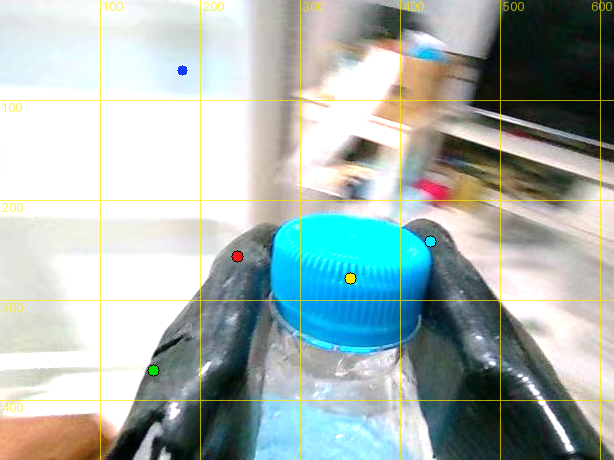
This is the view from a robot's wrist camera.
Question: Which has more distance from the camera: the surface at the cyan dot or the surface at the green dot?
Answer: The surface at the cyan dot.

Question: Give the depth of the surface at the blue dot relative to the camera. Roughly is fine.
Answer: About 388 millimetres.

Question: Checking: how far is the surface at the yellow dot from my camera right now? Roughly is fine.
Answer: About 65 millimetres.

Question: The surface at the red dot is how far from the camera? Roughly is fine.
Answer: About 76 millimetres.

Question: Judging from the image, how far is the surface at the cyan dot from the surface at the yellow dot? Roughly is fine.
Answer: About 26 millimetres.

